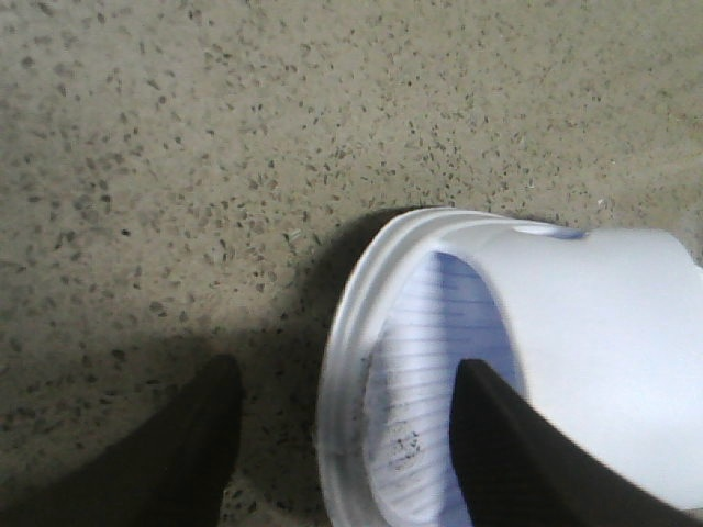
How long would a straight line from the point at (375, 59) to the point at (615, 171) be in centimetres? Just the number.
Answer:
15.2
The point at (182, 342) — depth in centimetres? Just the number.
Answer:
13.2
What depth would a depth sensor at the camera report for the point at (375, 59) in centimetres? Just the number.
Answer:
18.5
